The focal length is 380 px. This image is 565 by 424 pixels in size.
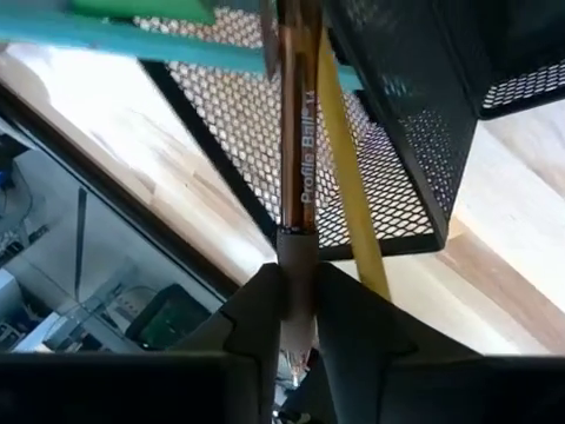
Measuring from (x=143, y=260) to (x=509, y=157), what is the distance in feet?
9.254

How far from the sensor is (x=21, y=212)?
316.8cm

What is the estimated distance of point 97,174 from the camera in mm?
368

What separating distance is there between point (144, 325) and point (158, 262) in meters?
0.433

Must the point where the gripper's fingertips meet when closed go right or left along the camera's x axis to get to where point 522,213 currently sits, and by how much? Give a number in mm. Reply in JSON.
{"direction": "right", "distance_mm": 110}

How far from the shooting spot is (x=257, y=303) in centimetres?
7.8

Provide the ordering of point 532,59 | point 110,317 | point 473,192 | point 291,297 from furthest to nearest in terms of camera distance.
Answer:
1. point 110,317
2. point 473,192
3. point 532,59
4. point 291,297

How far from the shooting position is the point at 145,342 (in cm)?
246.1

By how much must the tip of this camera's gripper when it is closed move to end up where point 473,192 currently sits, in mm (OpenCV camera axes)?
(89, -30, 82)

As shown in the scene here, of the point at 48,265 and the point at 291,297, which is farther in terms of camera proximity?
the point at 48,265

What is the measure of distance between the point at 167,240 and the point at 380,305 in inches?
12.82

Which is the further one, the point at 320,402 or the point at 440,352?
the point at 320,402

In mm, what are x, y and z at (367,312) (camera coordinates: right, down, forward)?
(16, 20, 74)

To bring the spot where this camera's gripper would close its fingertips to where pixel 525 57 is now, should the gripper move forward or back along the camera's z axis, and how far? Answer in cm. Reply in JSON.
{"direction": "forward", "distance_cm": 3.4}

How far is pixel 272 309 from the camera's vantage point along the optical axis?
0.253 feet

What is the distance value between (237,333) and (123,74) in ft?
0.833

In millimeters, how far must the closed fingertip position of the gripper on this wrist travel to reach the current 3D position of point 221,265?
272

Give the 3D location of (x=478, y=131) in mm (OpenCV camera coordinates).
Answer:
(86, -35, 170)

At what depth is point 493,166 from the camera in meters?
0.179

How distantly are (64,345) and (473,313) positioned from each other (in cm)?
300.9

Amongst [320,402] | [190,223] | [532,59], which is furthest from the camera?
[190,223]

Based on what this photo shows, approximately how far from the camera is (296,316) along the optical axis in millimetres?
97

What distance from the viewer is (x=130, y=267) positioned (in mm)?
2971

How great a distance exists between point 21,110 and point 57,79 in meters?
0.086

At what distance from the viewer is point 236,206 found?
0.299m

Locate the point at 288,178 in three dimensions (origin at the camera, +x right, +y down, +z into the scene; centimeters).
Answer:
(0.1, -0.7, 8.4)

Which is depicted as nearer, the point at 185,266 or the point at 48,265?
the point at 185,266
